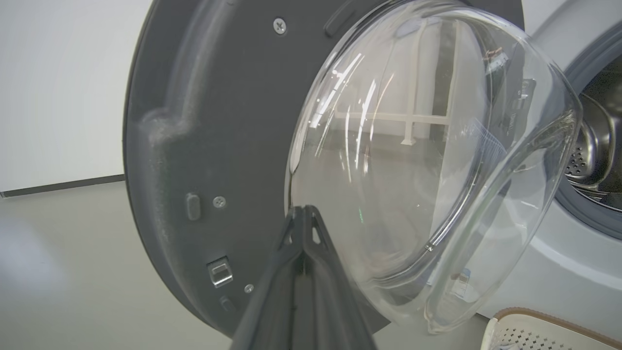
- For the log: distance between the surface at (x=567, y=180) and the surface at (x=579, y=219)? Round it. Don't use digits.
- seven centimetres
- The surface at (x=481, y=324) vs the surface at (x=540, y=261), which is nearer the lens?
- the surface at (x=540, y=261)
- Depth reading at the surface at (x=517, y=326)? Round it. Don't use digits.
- forty centimetres
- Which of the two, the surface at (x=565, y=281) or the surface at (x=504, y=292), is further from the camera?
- the surface at (x=504, y=292)
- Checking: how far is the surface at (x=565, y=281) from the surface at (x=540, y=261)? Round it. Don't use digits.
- five centimetres
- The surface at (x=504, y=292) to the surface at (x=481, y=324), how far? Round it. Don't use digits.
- nine centimetres
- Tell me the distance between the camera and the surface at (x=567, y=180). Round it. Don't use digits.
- thirty-four centimetres
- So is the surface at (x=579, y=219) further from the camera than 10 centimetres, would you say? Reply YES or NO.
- YES
